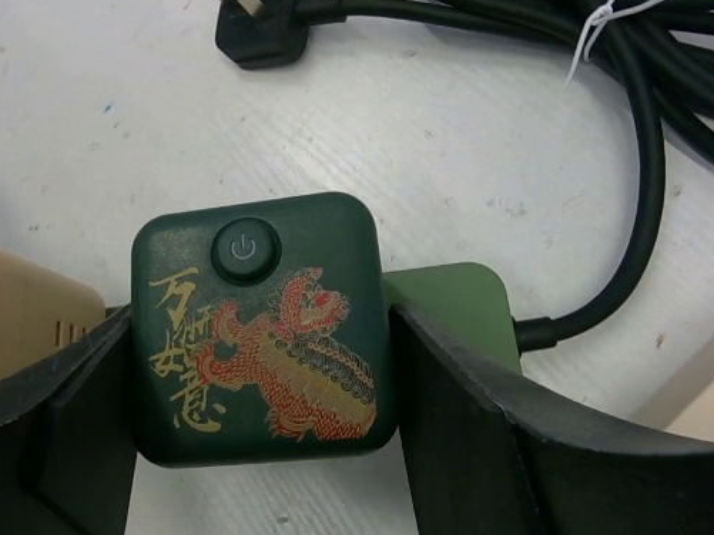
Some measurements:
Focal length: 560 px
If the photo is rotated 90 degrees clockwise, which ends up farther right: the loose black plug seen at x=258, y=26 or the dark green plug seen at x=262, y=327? the loose black plug
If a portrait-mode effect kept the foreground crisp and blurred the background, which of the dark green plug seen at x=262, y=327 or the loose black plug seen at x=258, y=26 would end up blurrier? the loose black plug
